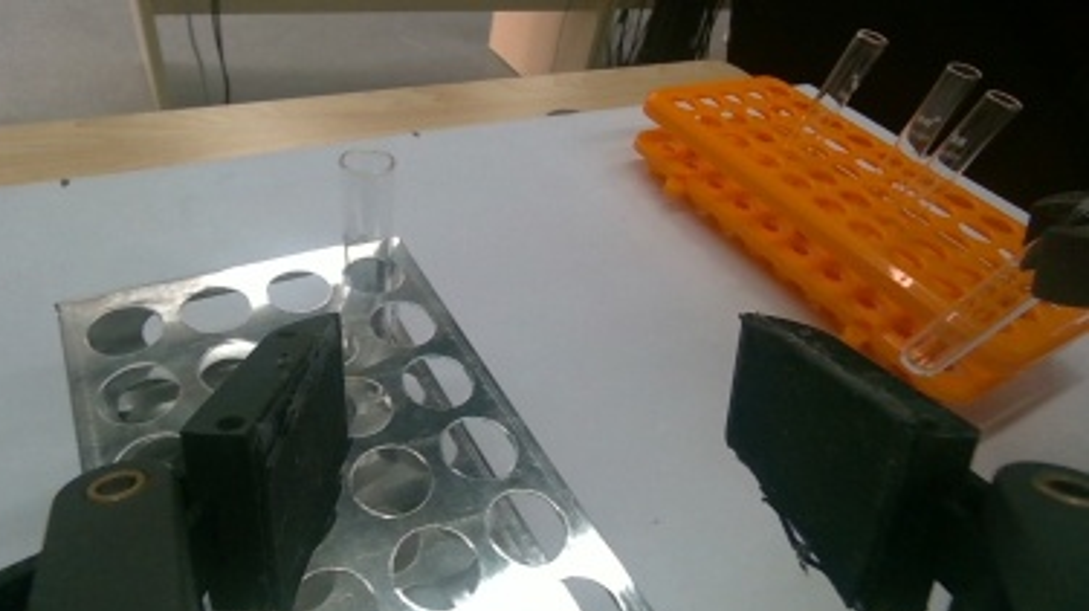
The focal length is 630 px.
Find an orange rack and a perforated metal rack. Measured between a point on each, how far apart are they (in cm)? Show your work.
Orange rack: at (881, 256), depth ≈ 29.4 cm
Perforated metal rack: at (467, 592), depth ≈ 13.1 cm
Offset in the image plane ≈ 21.5 cm
Depth offset = 29.4 - 13.1 = 16.3 cm
Distance = √(offset in the image plane² + depth offset²) = √(21.5² + 16.3²) = 27.0 cm
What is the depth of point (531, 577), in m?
0.14
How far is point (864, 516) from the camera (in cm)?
7.5
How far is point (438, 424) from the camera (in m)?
0.16
